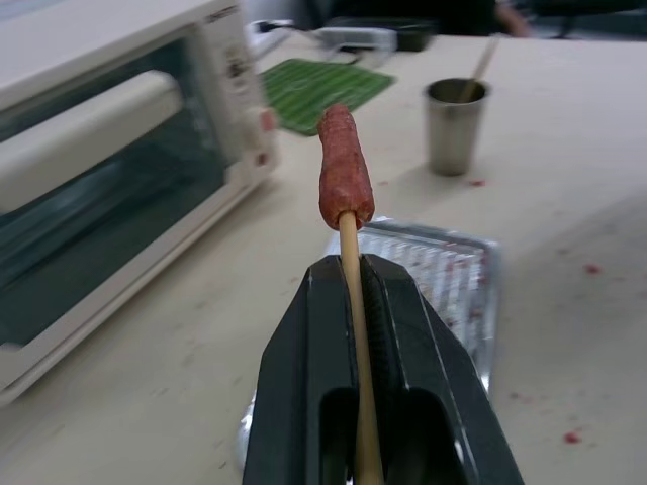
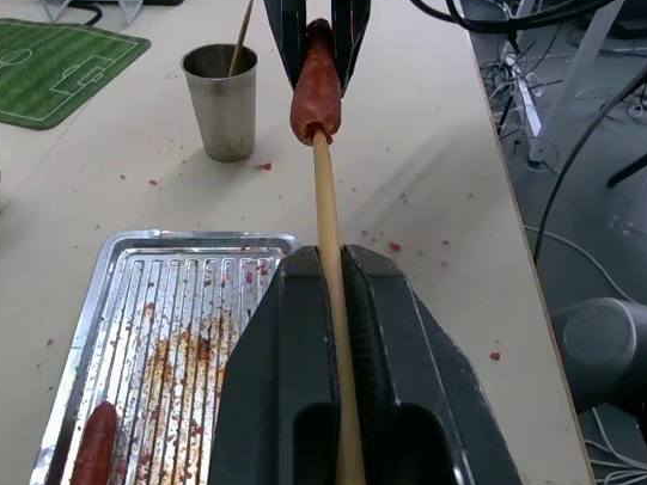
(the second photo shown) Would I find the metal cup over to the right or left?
left
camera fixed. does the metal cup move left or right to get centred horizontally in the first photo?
left
